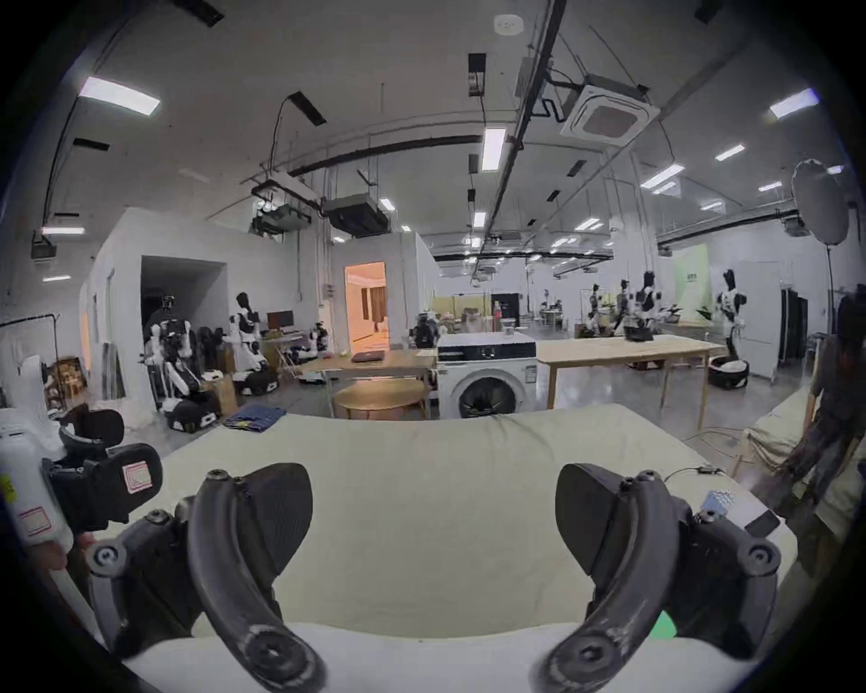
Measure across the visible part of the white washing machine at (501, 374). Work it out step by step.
True size ≈ 57.6 cm
Edges: (437, 376), (537, 373)
Size in the image = √((537 - 437)² + (376 - 373)²) = 100 px
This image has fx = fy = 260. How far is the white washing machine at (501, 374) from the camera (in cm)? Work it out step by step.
Distance from the camera = focal length × true size / size in the image = 260 × 57.6 / 100 = 149.8 cm
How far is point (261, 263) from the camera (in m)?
4.656
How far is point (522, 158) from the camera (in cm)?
543.5
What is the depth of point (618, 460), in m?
0.612
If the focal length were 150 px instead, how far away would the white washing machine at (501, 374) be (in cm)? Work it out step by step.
Distance from the camera = focal length × true size / size in the image = 150 × 57.6 / 100 = 86.4 cm
